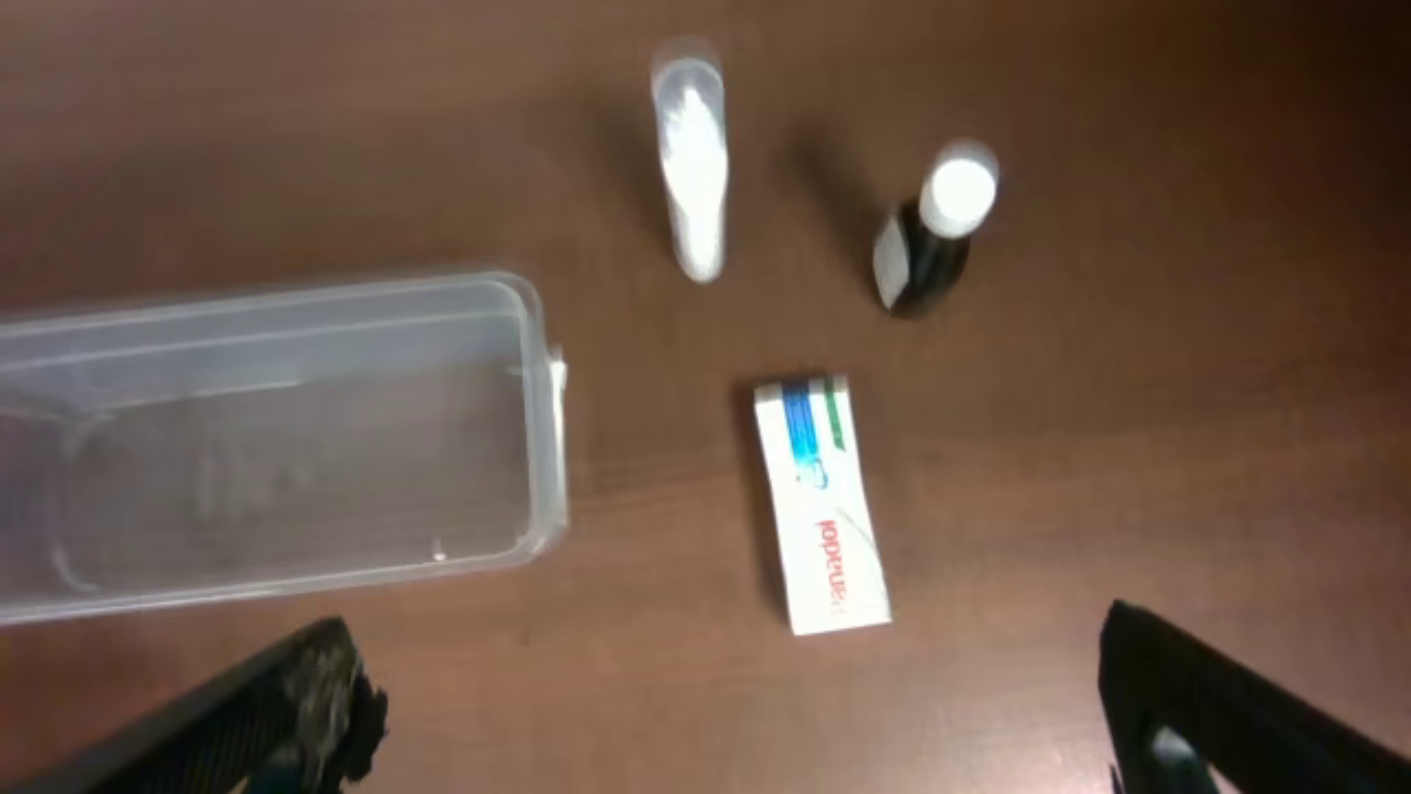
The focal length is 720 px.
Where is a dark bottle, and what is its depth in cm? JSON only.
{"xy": [922, 241], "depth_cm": 35.0}
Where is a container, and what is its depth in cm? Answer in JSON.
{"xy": [287, 442], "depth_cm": 40.9}
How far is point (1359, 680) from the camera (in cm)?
37.2
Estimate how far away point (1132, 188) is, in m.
0.440
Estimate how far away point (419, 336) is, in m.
0.387
